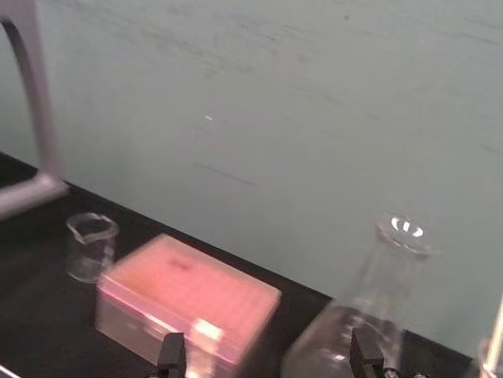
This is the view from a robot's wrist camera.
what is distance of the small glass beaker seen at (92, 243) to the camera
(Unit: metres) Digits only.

0.350

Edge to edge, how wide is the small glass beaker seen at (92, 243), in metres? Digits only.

0.038

